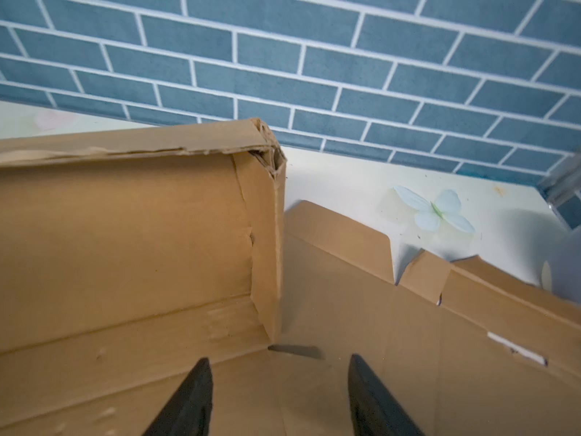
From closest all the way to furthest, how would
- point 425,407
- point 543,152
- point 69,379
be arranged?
1. point 69,379
2. point 425,407
3. point 543,152

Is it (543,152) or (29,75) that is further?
(543,152)

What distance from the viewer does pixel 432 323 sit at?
0.27m

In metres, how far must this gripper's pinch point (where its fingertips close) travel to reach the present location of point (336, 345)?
0.16

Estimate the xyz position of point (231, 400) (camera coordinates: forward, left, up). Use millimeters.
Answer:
(191, 48, -139)

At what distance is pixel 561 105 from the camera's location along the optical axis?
1.265ft

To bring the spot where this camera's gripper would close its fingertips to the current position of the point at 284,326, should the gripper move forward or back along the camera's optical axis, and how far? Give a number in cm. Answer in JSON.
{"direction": "forward", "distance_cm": 14.2}

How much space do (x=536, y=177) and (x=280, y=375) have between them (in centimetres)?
56.7

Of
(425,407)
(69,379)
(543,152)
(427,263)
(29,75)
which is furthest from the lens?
(543,152)

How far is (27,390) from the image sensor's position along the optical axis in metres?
0.17

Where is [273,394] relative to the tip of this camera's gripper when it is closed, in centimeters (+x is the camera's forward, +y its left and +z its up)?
(10.7, 0.8, -8.3)

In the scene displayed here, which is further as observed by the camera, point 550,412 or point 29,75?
point 29,75

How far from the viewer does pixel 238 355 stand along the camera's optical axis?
0.21m

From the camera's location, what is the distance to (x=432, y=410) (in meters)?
0.21

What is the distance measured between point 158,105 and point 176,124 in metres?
0.04

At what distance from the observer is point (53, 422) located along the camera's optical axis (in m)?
0.16

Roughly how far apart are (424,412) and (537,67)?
423mm

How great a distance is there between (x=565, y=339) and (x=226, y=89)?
511 millimetres

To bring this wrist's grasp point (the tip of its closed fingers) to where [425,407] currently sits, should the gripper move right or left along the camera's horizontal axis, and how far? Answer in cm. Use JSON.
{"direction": "right", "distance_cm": 12.3}

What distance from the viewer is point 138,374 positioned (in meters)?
0.19

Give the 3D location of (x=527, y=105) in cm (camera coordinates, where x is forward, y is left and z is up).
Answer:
(38.6, -34.3, 15.3)

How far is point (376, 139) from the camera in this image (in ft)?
1.43

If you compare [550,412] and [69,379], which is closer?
[69,379]

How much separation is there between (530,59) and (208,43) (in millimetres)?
421

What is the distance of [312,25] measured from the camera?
32.1cm

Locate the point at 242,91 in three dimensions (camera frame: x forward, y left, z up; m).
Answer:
(0.382, 0.076, 0.181)

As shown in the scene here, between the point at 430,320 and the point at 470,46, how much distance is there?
12.68 inches
